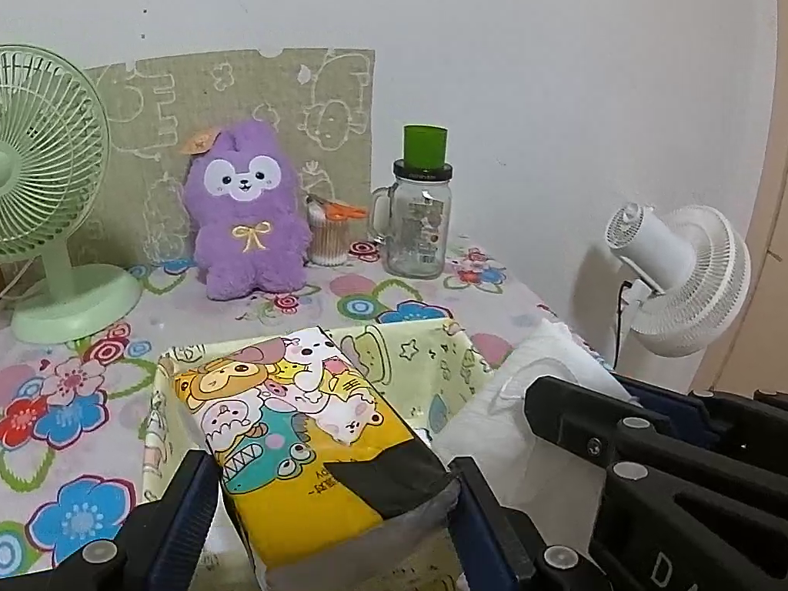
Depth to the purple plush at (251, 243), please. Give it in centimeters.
51.4

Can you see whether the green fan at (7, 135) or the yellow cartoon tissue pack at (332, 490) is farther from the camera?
green fan

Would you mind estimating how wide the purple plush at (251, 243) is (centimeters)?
12.5

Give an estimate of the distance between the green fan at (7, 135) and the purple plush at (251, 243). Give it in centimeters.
28.7

